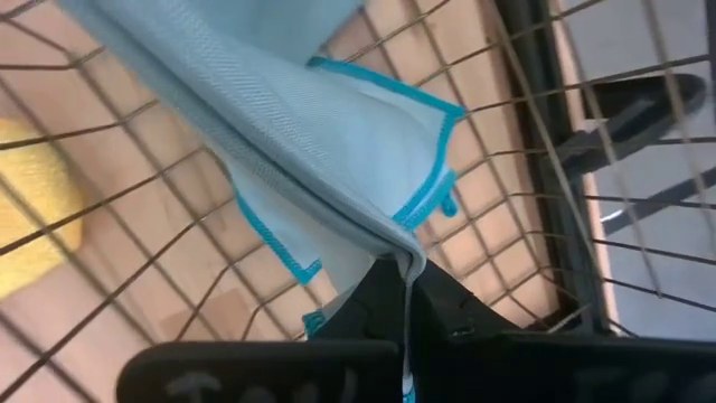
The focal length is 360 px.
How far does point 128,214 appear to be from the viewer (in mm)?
171

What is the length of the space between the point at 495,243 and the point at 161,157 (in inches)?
7.49

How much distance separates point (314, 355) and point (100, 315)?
0.19m

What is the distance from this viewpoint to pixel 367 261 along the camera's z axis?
0.331ft

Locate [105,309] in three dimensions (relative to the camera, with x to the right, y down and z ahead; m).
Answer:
(-0.125, 0.052, 0.177)

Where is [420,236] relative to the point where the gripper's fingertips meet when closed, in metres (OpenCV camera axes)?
(0.024, 0.000, 0.100)

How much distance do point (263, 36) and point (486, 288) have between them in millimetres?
190

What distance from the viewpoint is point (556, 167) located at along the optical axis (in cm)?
20.0

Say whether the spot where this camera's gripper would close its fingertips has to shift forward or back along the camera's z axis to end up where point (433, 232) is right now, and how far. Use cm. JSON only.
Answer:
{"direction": "forward", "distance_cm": 10.2}

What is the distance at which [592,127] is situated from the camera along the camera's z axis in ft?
0.68

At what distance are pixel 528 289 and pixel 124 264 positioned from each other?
9.21 inches

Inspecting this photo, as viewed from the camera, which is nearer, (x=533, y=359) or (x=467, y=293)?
(x=533, y=359)

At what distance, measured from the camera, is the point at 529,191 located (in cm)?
22.0

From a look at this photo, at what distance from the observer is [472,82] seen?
19.8 centimetres

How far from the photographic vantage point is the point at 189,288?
0.608 ft

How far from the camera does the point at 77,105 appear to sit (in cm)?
15.7

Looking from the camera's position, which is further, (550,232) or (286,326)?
(550,232)

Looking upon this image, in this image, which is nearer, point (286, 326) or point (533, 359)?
point (533, 359)

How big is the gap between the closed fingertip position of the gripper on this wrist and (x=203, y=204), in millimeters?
113

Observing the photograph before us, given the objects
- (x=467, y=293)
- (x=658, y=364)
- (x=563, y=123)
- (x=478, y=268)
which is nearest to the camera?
(x=658, y=364)

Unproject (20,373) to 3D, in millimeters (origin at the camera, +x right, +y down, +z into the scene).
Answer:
(-164, 82, 174)

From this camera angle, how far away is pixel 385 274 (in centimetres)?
8.8

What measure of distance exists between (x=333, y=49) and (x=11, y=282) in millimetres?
185

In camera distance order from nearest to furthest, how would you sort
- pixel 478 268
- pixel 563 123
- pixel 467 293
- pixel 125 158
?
pixel 467 293
pixel 125 158
pixel 563 123
pixel 478 268

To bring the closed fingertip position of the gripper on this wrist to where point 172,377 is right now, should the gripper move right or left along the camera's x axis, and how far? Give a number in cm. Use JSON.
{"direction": "left", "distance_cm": 2.9}

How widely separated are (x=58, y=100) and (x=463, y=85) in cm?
19.2

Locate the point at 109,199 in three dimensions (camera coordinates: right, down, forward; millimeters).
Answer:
(-117, -2, 168)
